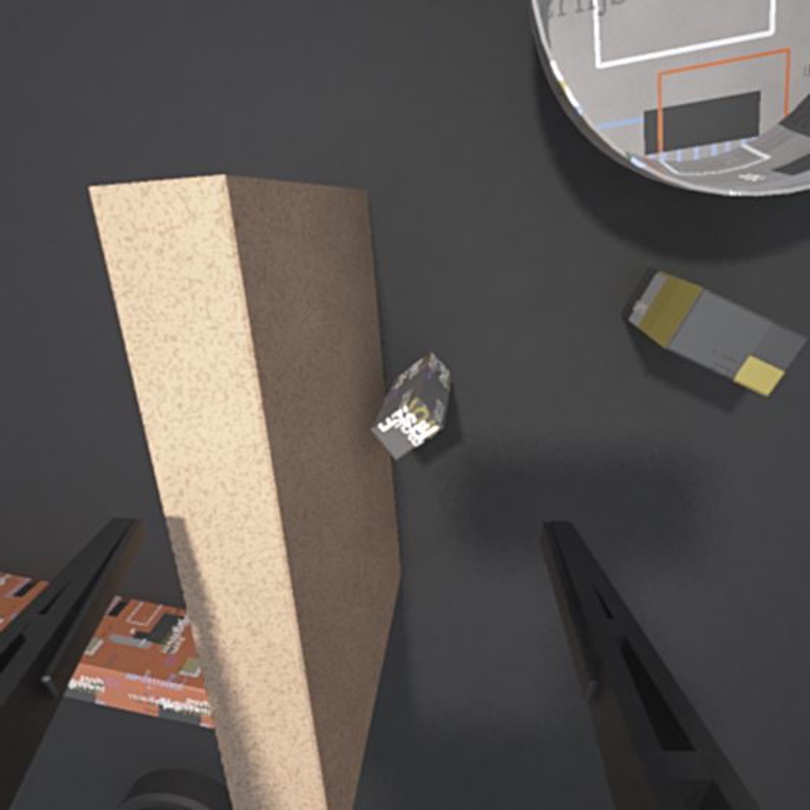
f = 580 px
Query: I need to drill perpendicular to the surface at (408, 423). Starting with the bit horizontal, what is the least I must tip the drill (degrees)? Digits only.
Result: 90
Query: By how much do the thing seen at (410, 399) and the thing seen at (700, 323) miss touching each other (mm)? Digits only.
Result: 80
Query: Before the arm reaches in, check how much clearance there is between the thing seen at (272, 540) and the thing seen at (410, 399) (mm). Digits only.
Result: 6
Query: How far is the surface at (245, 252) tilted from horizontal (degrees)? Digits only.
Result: 90
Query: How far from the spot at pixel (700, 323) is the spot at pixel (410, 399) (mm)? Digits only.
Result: 101
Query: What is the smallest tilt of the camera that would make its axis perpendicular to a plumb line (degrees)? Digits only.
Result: 70
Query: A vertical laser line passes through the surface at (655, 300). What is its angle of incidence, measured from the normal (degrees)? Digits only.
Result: 90
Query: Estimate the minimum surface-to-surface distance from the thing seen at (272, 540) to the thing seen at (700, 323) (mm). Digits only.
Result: 109
